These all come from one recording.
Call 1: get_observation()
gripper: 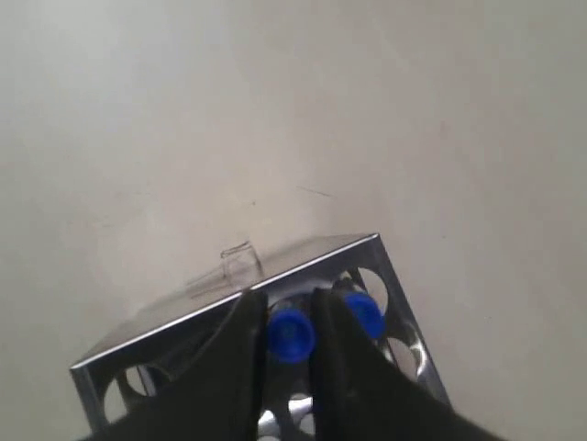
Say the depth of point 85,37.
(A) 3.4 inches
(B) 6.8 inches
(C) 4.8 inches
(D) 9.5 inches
(D) 9.5 inches
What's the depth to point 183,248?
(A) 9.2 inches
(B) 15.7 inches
(A) 9.2 inches
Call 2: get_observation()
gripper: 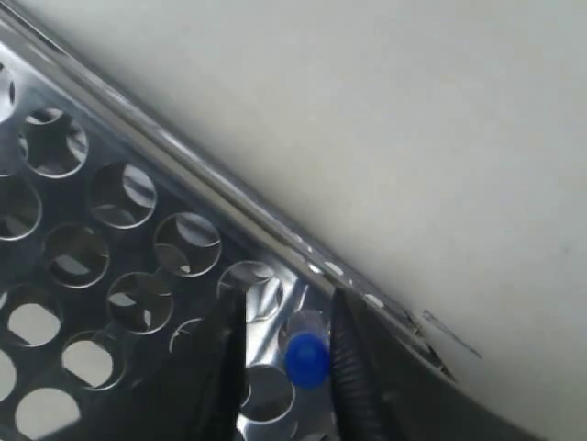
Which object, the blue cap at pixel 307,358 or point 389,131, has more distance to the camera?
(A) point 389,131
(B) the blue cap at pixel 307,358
(A) point 389,131
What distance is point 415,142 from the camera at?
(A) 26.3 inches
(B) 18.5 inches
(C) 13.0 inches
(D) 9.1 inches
(D) 9.1 inches
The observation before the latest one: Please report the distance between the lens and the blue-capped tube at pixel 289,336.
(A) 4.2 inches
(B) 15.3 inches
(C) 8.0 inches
(A) 4.2 inches
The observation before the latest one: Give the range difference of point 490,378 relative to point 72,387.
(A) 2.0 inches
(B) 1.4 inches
(B) 1.4 inches
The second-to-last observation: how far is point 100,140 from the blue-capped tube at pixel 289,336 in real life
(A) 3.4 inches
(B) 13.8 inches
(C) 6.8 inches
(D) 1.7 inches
(C) 6.8 inches
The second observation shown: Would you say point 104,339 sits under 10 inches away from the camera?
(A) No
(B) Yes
(B) Yes
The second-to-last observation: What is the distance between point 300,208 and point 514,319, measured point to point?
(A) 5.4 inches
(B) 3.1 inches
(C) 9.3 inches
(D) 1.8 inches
(A) 5.4 inches
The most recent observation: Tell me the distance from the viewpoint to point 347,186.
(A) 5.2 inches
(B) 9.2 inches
(B) 9.2 inches
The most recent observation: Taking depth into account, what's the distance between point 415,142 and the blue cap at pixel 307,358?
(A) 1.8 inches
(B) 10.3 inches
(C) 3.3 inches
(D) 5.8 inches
(D) 5.8 inches
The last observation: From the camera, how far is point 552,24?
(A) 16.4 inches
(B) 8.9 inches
(B) 8.9 inches
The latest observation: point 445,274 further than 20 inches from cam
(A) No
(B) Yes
(A) No
